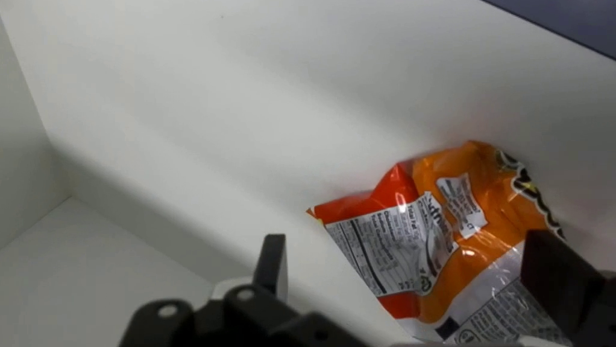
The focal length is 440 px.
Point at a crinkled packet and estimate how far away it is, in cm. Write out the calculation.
Position in the image: (428, 233)
Opposite edges: (382, 305), (553, 217)
Span in the image = √((553 − 382)² + (305 − 217)²) = 192 px
Physical span ≈ 9.1 cm
Depth = focal length × physical span ÷ span in the image = 440 × 9.1 ÷ 192 = 20.9 cm
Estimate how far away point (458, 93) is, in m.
0.175
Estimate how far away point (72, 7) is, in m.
0.255
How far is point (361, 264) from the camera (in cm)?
22.9
